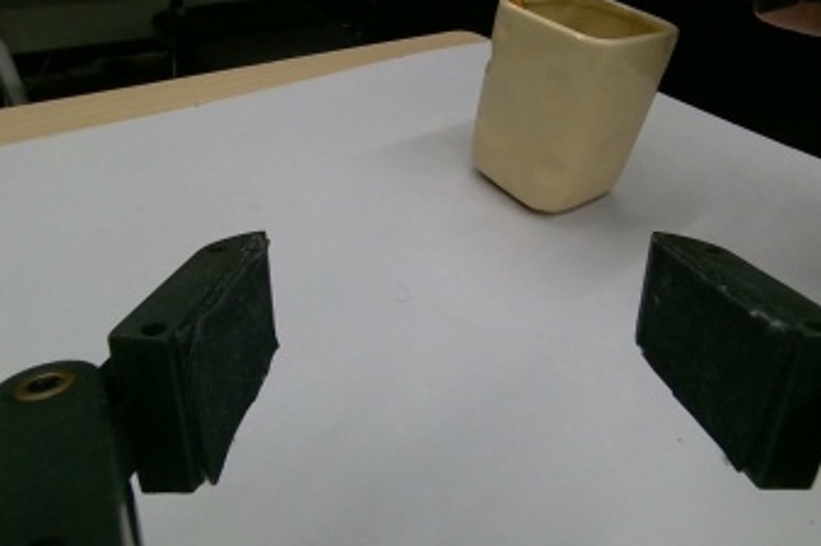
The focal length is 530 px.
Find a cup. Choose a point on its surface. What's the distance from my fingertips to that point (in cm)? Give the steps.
Where the fingertips would meet: pixel (470, 275), depth ≈ 11.2 cm
Cup: pixel (583, 49), depth ≈ 26.7 cm
Ahead = object depth − fingertip depth = 26.7 − 11.2 = 15.5 cm
Right of the fingertips ≈ 7.1 cm
Down from the fingertips ≈ -11.1 cm
Total distance = √(ahead² + right² + down²) = √(15.5² + 7.1² + (-11.1)²) = 20.3 cm
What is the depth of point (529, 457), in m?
0.210
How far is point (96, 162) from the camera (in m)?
0.335
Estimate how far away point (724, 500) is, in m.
0.205
